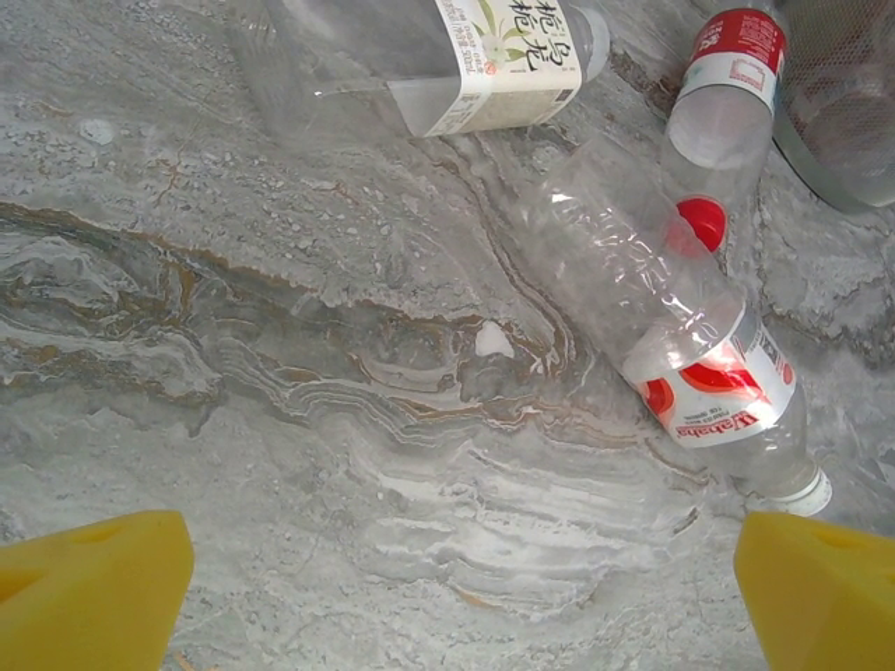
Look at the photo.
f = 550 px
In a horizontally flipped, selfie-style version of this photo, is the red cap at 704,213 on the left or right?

left

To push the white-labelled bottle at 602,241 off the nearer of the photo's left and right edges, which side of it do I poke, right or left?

left

